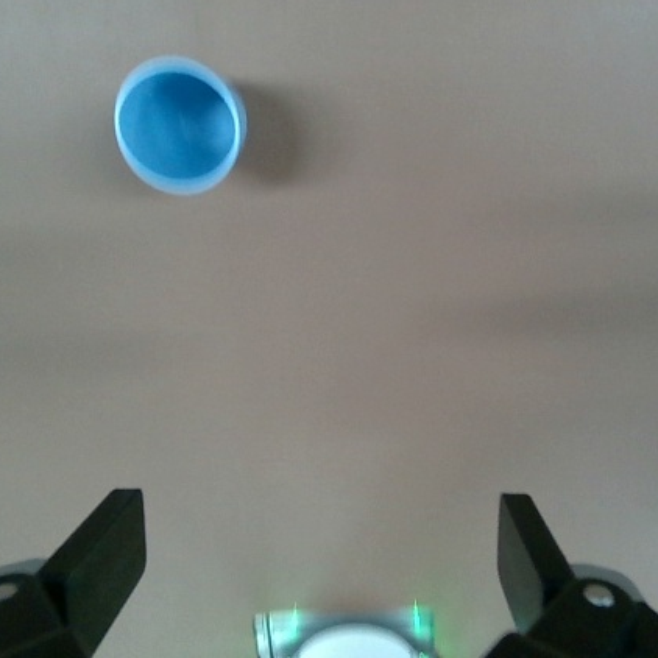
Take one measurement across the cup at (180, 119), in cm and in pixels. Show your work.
Actual span ≈ 9.1 cm
Opposite edges: (148, 185), (206, 68)
Span in the image = sqrt((206 - 148)^2 + (185 - 68)^2) = 131 px
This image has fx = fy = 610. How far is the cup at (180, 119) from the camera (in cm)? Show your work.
Depth = focal length * actual span / span in the image = 610 * 9.1 / 131 = 42.4 cm
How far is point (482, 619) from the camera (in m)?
0.645
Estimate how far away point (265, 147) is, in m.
0.482
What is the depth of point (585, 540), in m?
0.612
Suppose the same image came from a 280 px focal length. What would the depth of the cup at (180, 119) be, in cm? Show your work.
Depth = focal length * actual span / span in the image = 280 * 9.1 / 131 = 19.5 cm
